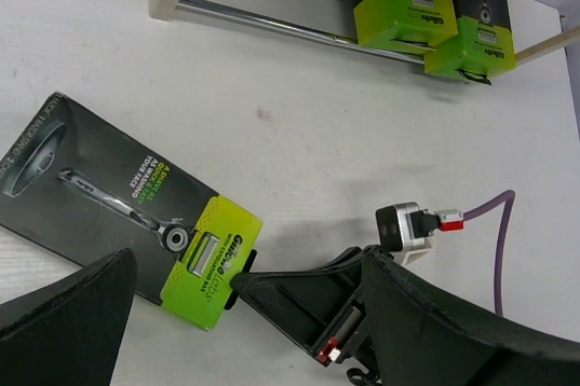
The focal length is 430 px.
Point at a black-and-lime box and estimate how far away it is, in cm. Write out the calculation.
Position in the image: (76, 188)
Opposite edges: (8, 150), (243, 265)
Apparent size = sqrt((243 - 8)**2 + (265 - 150)**2) = 262 px
True size ~ 18.0 cm
Depth = focal length * true size / apparent size = 430 * 18.0 / 262 = 29.5 cm
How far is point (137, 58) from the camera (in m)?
0.372
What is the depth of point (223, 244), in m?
0.329
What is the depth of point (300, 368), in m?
0.407
